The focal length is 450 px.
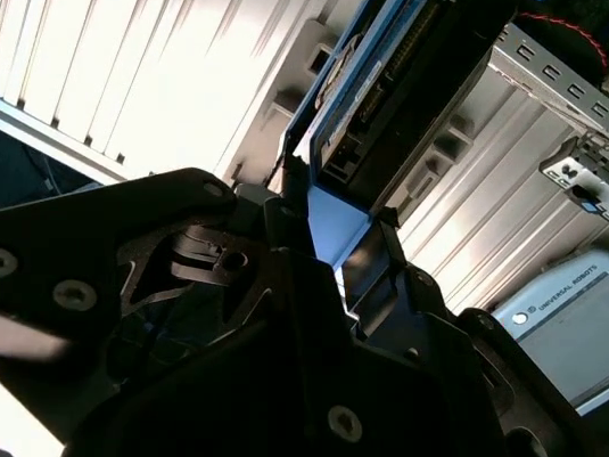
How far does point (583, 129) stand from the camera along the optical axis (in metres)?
0.390

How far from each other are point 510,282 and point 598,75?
0.328m

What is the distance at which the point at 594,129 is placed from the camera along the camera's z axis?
0.341 meters

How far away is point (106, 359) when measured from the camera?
68mm

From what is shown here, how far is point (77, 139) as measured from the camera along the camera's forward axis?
51.2 centimetres

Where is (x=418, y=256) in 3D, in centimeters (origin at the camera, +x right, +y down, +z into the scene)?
(14.1, 3.5, 55.7)

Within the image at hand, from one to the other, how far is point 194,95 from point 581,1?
37.8 centimetres

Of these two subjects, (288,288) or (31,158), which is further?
(31,158)

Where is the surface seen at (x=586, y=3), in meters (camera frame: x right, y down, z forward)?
(0.252, -0.200, 0.402)

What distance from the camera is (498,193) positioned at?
51.4 cm

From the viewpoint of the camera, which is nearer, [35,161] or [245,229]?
[245,229]

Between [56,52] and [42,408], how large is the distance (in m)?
0.509

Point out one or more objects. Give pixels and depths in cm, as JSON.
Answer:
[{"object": "disk", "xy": [396, 90], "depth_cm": 13.4}]

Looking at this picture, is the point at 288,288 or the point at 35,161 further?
the point at 35,161

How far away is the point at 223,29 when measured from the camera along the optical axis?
450 millimetres

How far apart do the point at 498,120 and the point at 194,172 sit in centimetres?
44.4

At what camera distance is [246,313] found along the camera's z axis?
9.8 cm

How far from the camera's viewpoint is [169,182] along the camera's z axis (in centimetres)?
10.2
